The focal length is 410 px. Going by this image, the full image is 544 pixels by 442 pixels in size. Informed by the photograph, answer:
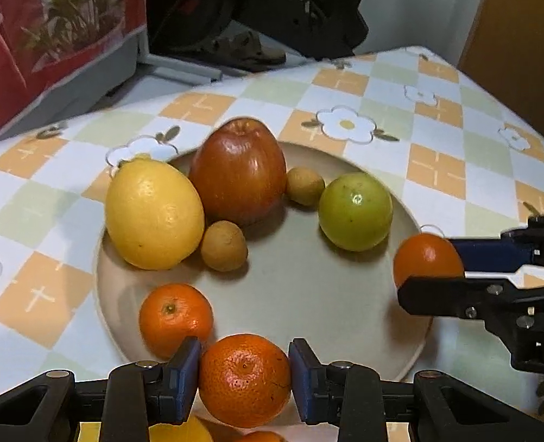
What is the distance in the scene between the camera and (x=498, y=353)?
8.85 inches

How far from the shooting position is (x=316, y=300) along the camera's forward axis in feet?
0.771

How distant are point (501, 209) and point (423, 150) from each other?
89mm

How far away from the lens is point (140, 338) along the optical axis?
195mm

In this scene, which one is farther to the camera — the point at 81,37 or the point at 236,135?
the point at 81,37

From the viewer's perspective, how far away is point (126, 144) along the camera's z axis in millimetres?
317

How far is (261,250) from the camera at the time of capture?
0.253 meters

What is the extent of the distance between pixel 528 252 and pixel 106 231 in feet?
0.767

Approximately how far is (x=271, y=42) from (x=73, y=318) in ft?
4.377

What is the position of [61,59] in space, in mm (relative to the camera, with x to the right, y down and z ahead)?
(-506, -409, 848)

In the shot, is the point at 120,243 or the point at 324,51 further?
the point at 324,51

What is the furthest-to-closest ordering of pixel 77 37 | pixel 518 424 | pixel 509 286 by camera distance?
1. pixel 77 37
2. pixel 509 286
3. pixel 518 424

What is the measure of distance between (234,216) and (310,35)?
1023 mm

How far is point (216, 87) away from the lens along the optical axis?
388 millimetres

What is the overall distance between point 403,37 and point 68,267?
134.4 cm

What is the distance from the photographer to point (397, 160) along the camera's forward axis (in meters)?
0.334

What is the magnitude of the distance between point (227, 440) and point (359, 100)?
13.26 inches

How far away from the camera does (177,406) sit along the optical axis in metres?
0.100

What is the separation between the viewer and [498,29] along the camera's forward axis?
62.7 centimetres

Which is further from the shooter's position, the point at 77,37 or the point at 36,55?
the point at 77,37

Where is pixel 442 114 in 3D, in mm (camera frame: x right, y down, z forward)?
(183, -116, 398)

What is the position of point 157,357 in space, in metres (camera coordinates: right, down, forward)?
(-0.057, 0.068, 0.190)

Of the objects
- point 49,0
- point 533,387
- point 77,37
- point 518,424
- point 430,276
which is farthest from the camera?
point 77,37
